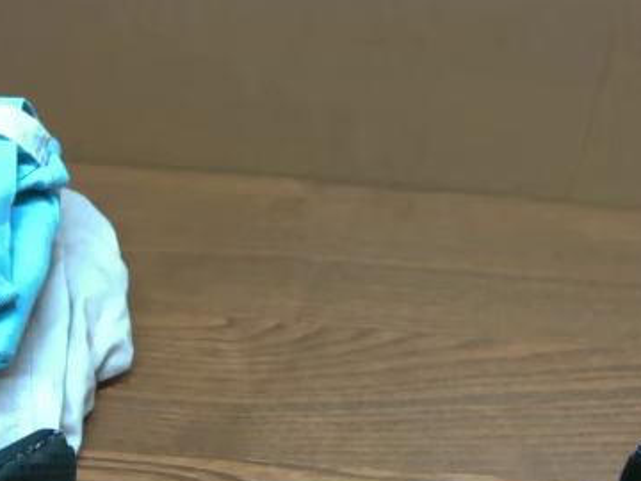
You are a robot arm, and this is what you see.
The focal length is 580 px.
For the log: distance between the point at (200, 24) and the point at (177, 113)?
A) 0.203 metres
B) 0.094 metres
B
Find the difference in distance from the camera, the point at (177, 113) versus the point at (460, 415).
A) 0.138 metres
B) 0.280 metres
B
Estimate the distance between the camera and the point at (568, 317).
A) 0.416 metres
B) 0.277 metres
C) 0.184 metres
A
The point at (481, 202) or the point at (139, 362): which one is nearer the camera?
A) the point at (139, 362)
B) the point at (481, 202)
A
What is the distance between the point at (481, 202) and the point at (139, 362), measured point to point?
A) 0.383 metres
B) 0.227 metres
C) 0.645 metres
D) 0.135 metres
A
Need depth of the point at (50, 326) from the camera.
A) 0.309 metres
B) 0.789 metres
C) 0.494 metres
A
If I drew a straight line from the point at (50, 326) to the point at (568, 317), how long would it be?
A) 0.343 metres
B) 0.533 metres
A
